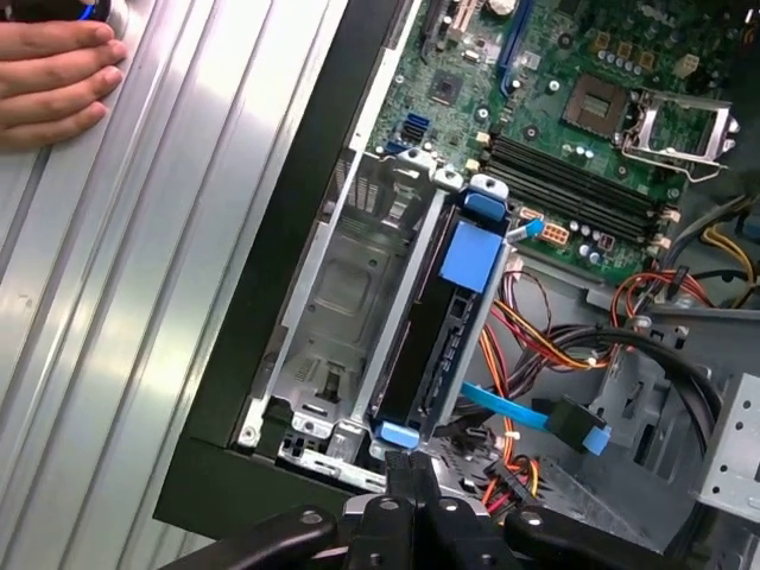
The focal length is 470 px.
Prompt: need width of the small chip at pixel [444, 89]
Answer in mm. Write numbers in words.
Response: Twenty-two millimetres.

Prompt: From this vantage point, how far off is the small chip at pixel [444, 89] in mm? Write numbers in words.
Response: Three hundred forty-two millimetres.

